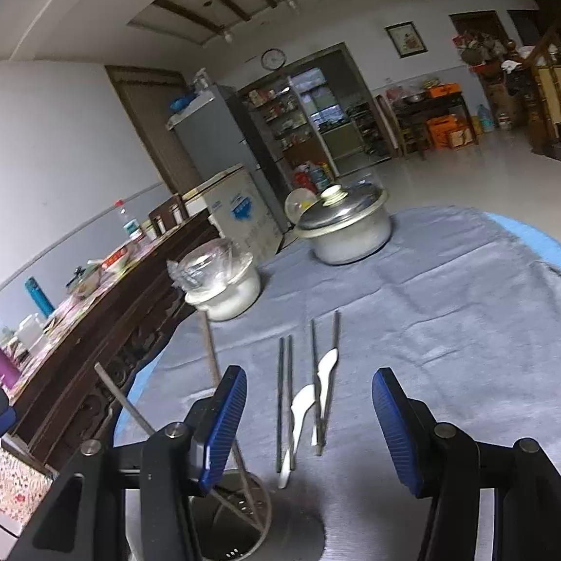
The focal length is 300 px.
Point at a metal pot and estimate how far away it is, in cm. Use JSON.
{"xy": [347, 226], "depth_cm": 54.9}
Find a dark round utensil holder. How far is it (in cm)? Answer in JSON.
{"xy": [290, 545], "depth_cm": 16.0}
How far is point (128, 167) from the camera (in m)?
1.988
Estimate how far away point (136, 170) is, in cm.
206.9
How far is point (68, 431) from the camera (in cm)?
39.7
